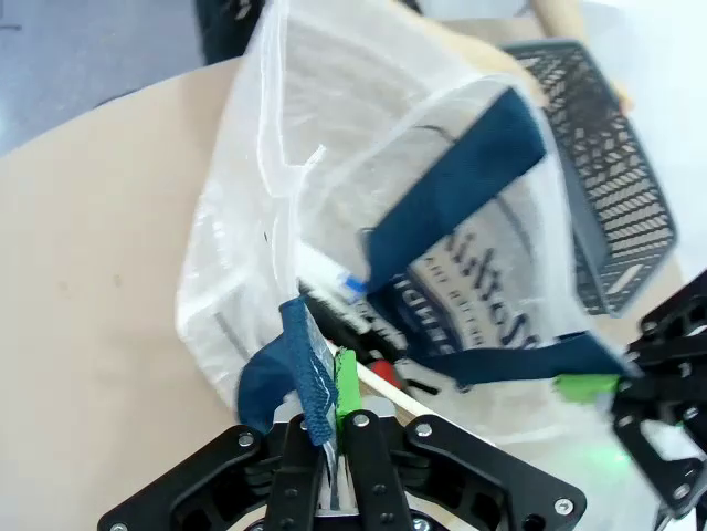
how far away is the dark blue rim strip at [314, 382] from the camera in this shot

Seen from the camera, the dark blue rim strip at [314, 382] lies at a depth of 4.3 in.

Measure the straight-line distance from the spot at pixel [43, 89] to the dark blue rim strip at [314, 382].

From the spot at pixel [43, 89] to the dark blue rim strip at [314, 382] it is 66.8 in.

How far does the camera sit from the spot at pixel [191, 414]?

The spot at pixel [191, 414] has a depth from the camera of 12.7 in.

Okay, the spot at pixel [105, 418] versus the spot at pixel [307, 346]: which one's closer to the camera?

Between the spot at pixel [105, 418] and the spot at pixel [307, 346], the one that comes first in depth is the spot at pixel [307, 346].

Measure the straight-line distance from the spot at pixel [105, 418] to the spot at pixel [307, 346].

The actual distance between the spot at pixel [105, 418] and the spot at pixel [307, 346] is close to 11.9 in.

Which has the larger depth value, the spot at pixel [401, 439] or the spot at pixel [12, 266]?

Between the spot at pixel [401, 439] and the spot at pixel [12, 266], the greater distance from the camera belongs to the spot at pixel [12, 266].

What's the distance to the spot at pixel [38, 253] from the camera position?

Relative to the camera, the spot at pixel [38, 253] sits at a depth of 11.9 in.

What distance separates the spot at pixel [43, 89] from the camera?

The camera depth at the spot at pixel [43, 89] is 42.9 in.

